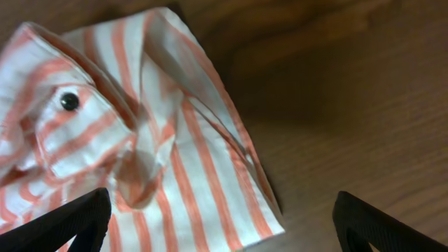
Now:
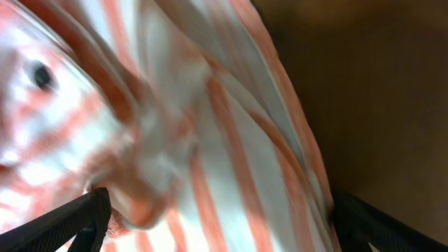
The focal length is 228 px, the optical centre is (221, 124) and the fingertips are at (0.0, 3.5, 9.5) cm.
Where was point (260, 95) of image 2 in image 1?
[215, 112]
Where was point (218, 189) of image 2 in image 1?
[189, 170]
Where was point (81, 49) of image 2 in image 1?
[99, 83]
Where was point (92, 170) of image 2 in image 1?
[104, 164]
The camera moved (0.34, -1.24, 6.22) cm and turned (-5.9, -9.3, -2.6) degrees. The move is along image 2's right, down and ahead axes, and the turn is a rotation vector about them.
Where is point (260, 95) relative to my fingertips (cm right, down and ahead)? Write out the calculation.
Same point in image 1: (215, 112)
Lens distortion: small
With the camera's turn undone = (215, 112) rotated by (5.9, 9.3, 2.6) degrees = (253, 89)
Parallax in x = 253 - 260 = -7 px, too small to triangulate
Depth by eye ≈ 9.4 cm
Right of the camera = (x - centre x) * depth / focal length = (260 - 221) * 9.4 / 228 = 1.6 cm
Down from the camera = (y - centre y) * depth / focal length = (95 - 124) * 9.4 / 228 = -1.2 cm
Offset = (right, down, depth) - fingertips = (1.6, -1.2, 9.4) - (0.0, 3.5, 9.5) = (1.6, -4.7, -0.1) cm
Between the fingers? no
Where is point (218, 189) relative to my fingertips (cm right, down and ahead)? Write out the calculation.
Same point in image 1: (189, 170)
Lens distortion: small
With the camera's turn undone = (189, 170) rotated by (5.9, 9.3, 2.6) degrees = (225, 145)
Parallax in y = 145 - 189 = -44 px
Pixels from centre = 145 - 124 = 21 px
Depth = (focal length * move down - pixels from centre * move ahead) / parallax = (228 * (-1.24) - 21 * 6.22) / (-44) = (-282.72 - 130.62) / (-44) = -413.34 / (-44) = 9.4 cm
Right of the camera = (x - centre x) * depth / focal length = (218 - 221) * 9.4 / 228 = -0.1 cm
Down from the camera = (y - centre y) * depth / focal length = (189 - 124) * 9.4 / 228 = 2.7 cm
Offset = (right, down, depth) - fingertips = (-0.1, 2.7, 9.4) - (0.0, 3.5, 9.5) = (-0.1, -0.8, -0.1) cm
Between the fingers? yes
